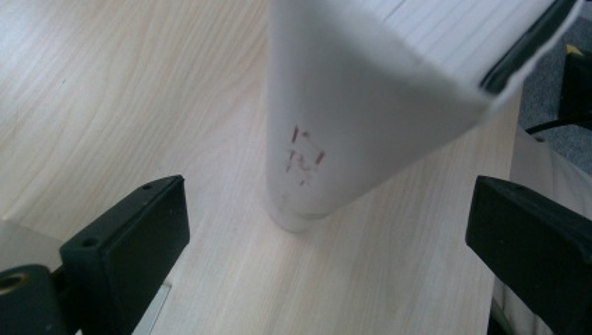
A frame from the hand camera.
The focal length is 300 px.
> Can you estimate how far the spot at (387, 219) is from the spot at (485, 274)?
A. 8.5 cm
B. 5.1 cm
A. 8.5 cm
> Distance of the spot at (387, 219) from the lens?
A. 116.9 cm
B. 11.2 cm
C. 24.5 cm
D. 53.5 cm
C. 24.5 cm
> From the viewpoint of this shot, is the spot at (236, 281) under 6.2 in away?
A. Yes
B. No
B. No
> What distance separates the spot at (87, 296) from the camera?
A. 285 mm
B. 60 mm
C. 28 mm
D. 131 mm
B. 60 mm
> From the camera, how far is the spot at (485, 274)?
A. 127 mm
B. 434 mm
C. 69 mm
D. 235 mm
D. 235 mm
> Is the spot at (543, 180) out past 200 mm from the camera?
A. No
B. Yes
B. Yes
